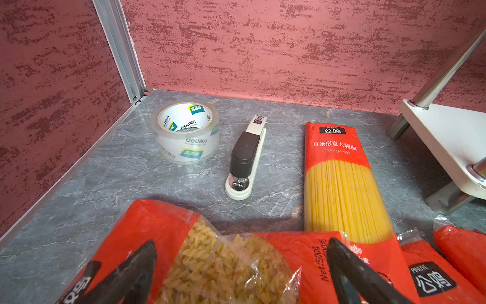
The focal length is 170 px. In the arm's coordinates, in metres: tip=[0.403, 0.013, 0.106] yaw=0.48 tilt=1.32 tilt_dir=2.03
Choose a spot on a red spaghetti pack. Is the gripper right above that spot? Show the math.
Red spaghetti pack: pixel (441, 285)
Where the gripper would land: (235, 278)
Offset right in the picture ≈ 0.180 m
Offset up in the picture ≈ -0.001 m
Picture right, in the arm's axes = (cos(yaw), sin(yaw)) = (cos(0.48), sin(0.48)) = (0.887, 0.462)
Picture up, in the arm's axes = (-sin(yaw), cos(yaw)) = (-0.462, 0.887)
Move = offset right × picture right + offset up × picture up = 0.180 × (0.887, 0.462) + (-0.001) × (-0.462, 0.887) = (0.160, 0.082) m
Target = tip + move = (0.403, 0.013) + (0.160, 0.082) = (0.563, 0.095) m
Length of the move = √(0.160² + 0.082²) = 0.180 m
Lined up (within 0.02 m)? 0.180 ≥ 0.02, so no
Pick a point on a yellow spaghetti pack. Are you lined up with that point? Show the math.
Yellow spaghetti pack: pixel (343, 201)
Where the gripper would land: (235, 278)
Offset right in the picture ≈ 0.127 m
Offset up in the picture ≈ 0.075 m
Picture right, in the arm's axes = (cos(yaw), sin(yaw)) = (cos(0.48), sin(0.48)) = (0.887, 0.462)
Picture up, in the arm's axes = (-sin(yaw), cos(yaw)) = (-0.462, 0.887)
Move = offset right × picture right + offset up × picture up = 0.127 × (0.887, 0.462) + 0.075 × (-0.462, 0.887) = (0.078, 0.125) m
Target = tip + move = (0.403, 0.013) + (0.078, 0.125) = (0.481, 0.138) m
Length of the move = √(0.078² + 0.125²) = 0.147 m
Lined up (within 0.02 m)? 0.147 ≥ 0.02, so no
